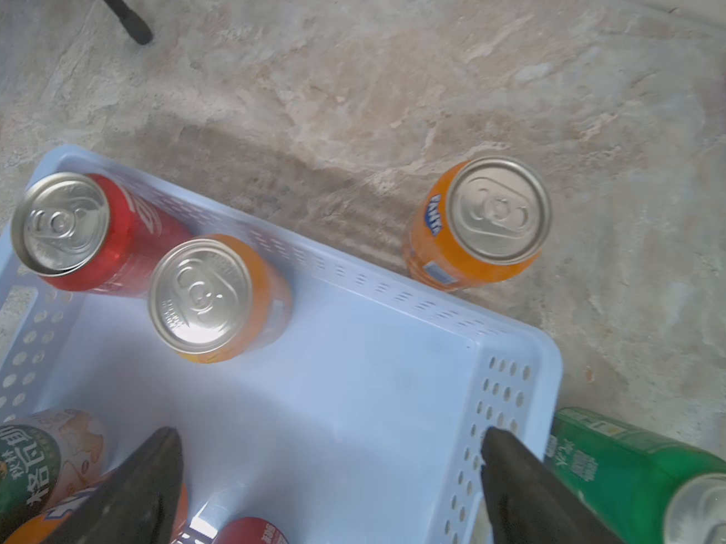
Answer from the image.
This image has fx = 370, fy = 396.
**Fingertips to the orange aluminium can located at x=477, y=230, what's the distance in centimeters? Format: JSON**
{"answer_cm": 13.5}

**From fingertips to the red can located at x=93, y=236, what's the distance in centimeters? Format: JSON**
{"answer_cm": 17.5}

